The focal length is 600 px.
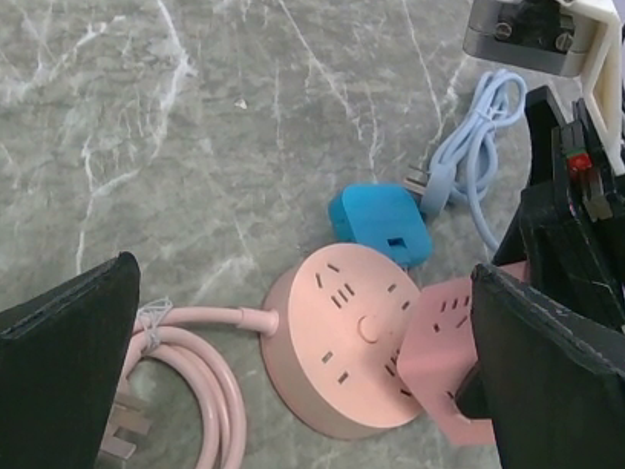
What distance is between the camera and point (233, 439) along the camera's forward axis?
271 millimetres

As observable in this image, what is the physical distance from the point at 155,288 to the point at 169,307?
2.2 centimetres

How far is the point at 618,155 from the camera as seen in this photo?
19.2 cm

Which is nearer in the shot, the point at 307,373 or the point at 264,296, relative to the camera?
the point at 307,373

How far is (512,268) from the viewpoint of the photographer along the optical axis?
0.925 ft

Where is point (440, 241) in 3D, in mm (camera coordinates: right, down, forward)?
(92, 5, 432)

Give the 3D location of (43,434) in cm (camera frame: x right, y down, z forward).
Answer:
(-4.6, 3.4, 10.5)

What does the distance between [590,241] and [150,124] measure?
240 mm

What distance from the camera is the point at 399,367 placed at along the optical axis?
28.7 centimetres

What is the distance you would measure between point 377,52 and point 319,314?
0.275 m

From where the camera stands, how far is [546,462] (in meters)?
0.099

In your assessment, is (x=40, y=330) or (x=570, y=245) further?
(x=570, y=245)

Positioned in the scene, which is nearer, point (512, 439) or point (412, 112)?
point (512, 439)

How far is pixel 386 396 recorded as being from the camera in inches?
12.07

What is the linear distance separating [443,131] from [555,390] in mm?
425

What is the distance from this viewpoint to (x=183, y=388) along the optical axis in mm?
281

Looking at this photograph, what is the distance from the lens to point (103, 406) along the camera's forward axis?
132 mm
